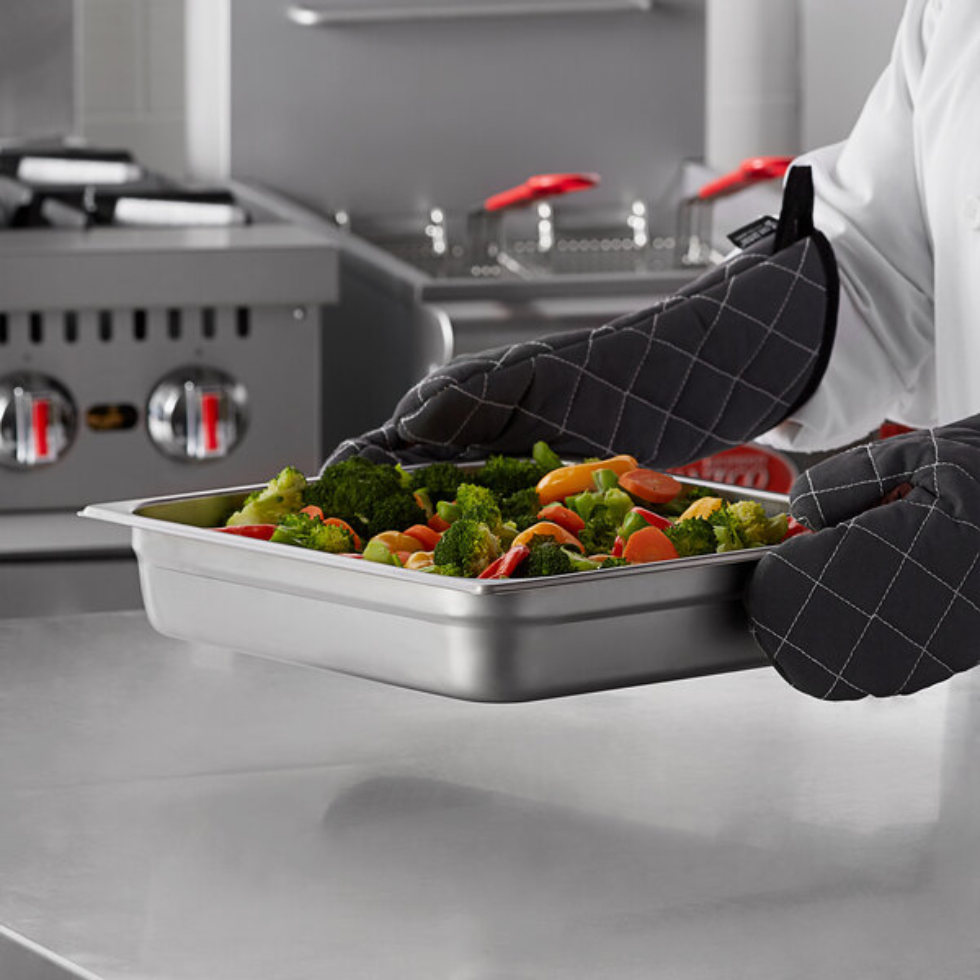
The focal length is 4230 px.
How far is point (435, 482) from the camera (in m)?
2.405
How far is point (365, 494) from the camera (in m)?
2.306
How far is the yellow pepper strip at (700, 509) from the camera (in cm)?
226.5
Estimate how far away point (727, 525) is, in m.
2.166
